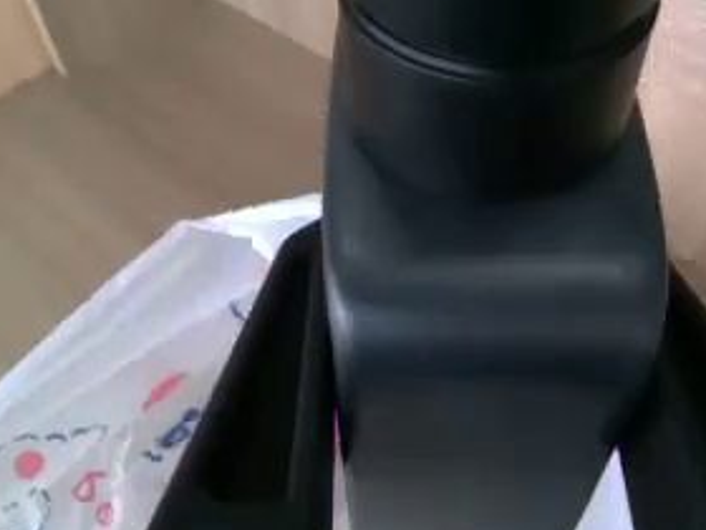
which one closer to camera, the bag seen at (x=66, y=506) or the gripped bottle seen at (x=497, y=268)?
the gripped bottle
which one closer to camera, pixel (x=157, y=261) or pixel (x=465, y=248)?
pixel (x=465, y=248)
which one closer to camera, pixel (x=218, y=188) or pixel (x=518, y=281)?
pixel (x=518, y=281)
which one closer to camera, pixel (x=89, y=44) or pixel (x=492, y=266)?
pixel (x=492, y=266)
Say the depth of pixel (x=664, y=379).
roughly 0.092 meters
